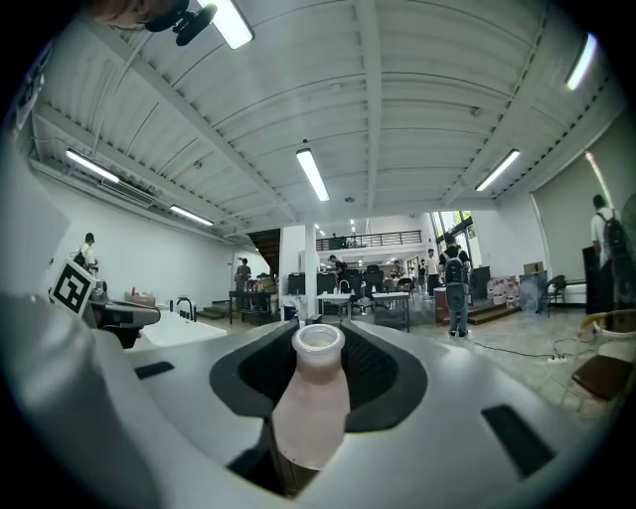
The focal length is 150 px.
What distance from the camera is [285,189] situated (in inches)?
122.69

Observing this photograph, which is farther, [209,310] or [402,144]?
[209,310]

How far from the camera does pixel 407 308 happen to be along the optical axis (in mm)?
2888

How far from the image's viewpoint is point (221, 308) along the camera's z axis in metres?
4.650

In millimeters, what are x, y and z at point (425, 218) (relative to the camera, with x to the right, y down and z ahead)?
(4215, -1224, 5217)

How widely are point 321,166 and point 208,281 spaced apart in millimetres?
5633

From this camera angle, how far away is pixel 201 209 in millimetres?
3225

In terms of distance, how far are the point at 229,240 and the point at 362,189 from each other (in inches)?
211.60

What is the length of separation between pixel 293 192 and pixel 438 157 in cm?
296.0

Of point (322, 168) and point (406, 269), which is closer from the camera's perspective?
point (322, 168)

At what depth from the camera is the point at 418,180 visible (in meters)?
2.660

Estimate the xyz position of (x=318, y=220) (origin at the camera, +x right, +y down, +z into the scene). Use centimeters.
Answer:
(-3.8, -80.8, 417.1)

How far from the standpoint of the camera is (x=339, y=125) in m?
1.663

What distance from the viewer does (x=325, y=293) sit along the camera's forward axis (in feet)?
12.578

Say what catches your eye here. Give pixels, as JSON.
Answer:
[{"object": "pale pink bottle", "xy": [311, 404]}]

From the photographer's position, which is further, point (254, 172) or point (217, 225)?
point (217, 225)

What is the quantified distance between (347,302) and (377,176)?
2.818 meters

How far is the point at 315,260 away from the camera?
13.478ft
